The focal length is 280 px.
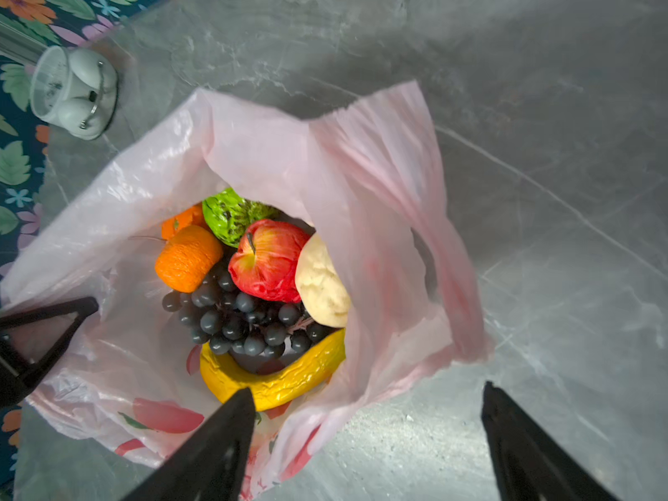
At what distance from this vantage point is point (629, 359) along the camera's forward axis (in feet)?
0.518

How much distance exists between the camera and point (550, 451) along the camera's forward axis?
59mm

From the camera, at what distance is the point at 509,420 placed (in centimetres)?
7.3

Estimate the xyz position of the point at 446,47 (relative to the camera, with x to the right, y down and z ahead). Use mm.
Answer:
(97, -162, 225)

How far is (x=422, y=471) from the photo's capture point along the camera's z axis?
216 mm

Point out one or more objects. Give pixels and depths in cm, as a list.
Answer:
- yellow banana [277,384]: 21.6 cm
- red apple [266,260]: 22.6 cm
- bumpy green fruit [229,217]: 24.3 cm

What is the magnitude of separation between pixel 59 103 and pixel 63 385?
0.366 metres

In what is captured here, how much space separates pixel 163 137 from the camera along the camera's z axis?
0.556ft

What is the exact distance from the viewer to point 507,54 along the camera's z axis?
20.2cm

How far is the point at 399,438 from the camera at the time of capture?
226 mm

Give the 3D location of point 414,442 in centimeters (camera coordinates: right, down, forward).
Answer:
(6.5, 14.2, 22.0)

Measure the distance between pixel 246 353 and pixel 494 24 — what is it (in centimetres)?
32.6

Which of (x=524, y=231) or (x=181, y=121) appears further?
(x=524, y=231)

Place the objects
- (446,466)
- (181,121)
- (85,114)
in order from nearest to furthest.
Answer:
(181,121), (446,466), (85,114)

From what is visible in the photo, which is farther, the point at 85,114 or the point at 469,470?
the point at 85,114

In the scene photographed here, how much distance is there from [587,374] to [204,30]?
0.521 meters

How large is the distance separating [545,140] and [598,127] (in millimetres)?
32

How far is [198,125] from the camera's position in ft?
0.517
